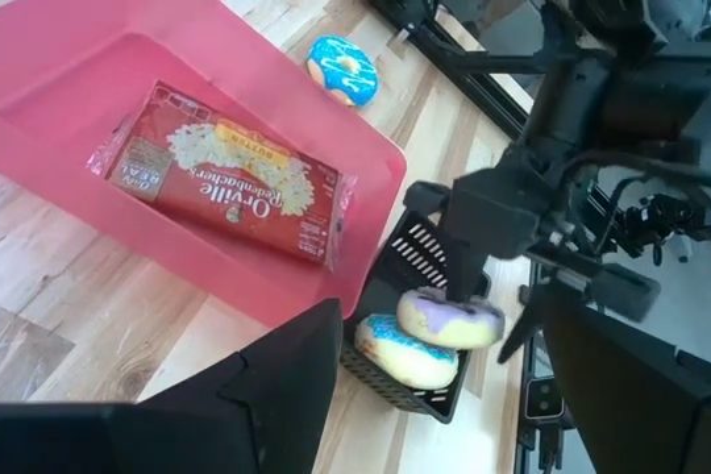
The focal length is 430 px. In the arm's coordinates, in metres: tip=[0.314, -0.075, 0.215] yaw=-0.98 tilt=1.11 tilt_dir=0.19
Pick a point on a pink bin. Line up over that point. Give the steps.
Pink bin: pixel (80, 53)
Where the gripper would land: (195, 444)
Gap right in the image ≈ -0.152 m
Gap up in the image ≈ 0.237 m
Image right, in the arm's axes = (cos(yaw), sin(yaw)) = (cos(-0.98), sin(-0.98)) = (0.557, -0.830)
Image up, in the arm's axes = (-sin(yaw), cos(yaw)) = (0.830, 0.557)
Move = gap right × image right + gap up × image up = -0.152 × (0.557, -0.830) + 0.237 × (0.830, 0.557) = (0.112, 0.258) m
Goal = tip + move = (0.314, -0.075) + (0.112, 0.258) = (0.426, 0.183) m
Distance to move = √(0.112² + 0.258²) = 0.281 m
Lined up to begin with (within 0.02 m)? 0.281 ≥ 0.02, so no
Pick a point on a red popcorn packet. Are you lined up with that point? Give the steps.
Red popcorn packet: pixel (200, 166)
Where the gripper would land: (195, 444)
Gap right in the image ≈ -0.053 m
Gap up in the image ≈ 0.179 m
Image right, in the arm's axes = (cos(yaw), sin(yaw)) = (cos(-0.98), sin(-0.98)) = (0.557, -0.830)
Image up, in the arm's axes = (-sin(yaw), cos(yaw)) = (0.830, 0.557)
Move = gap right × image right + gap up × image up = -0.053 × (0.557, -0.830) + 0.179 × (0.830, 0.557) = (0.119, 0.144) m
Goal = tip + move = (0.314, -0.075) + (0.119, 0.144) = (0.433, 0.069) m
Distance to move = √(0.119² + 0.144²) = 0.187 m
Lined up (within 0.02 m)? 0.187 ≥ 0.02, so no
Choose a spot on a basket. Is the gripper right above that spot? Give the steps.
Basket: pixel (408, 267)
Where the gripper would land: (195, 444)
Gap right in the image ≈ 0.145 m
Gap up in the image ≈ 0.170 m
Image right, in the arm's axes = (cos(yaw), sin(yaw)) = (cos(-0.98), sin(-0.98)) = (0.557, -0.830)
Image up, in the arm's axes = (-sin(yaw), cos(yaw)) = (0.830, 0.557)
Move = gap right × image right + gap up × image up = 0.145 × (0.557, -0.830) + 0.170 × (0.830, 0.557) = (0.222, -0.026) m
Goal = tip + move = (0.314, -0.075) + (0.222, -0.026) = (0.536, -0.101) m
Distance to move = √(0.222² + (-0.026)²) = 0.224 m
Lined up (within 0.02 m)? 0.224 ≥ 0.02, so no
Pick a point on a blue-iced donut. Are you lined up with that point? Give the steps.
Blue-iced donut: pixel (341, 67)
Where the gripper would land: (195, 444)
Gap right in the image ≈ 0.035 m
Gap up in the image ≈ 0.367 m
Image right, in the arm's axes = (cos(yaw), sin(yaw)) = (cos(-0.98), sin(-0.98)) = (0.557, -0.830)
Image up, in the arm's axes = (-sin(yaw), cos(yaw)) = (0.830, 0.557)
Move = gap right × image right + gap up × image up = 0.035 × (0.557, -0.830) + 0.367 × (0.830, 0.557) = (0.324, 0.175) m
Goal = tip + move = (0.314, -0.075) + (0.324, 0.175) = (0.638, 0.100) m
Distance to move = √(0.324² + 0.175²) = 0.368 m
Lined up (within 0.02 m)? 0.368 ≥ 0.02, so no
